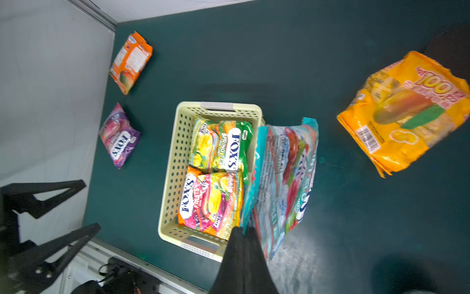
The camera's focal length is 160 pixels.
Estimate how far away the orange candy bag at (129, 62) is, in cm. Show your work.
Real size ≈ 17.1 cm
Opposite edges: (116, 83), (144, 39)
Size in the image = √((144 - 116)² + (83 - 39)²) = 52 px
Distance = focal length · real size / size in the image = 160 · 17.1 / 52 = 52.6 cm
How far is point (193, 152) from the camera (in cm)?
41.3
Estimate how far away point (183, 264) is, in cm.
43.9
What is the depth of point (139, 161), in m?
0.532
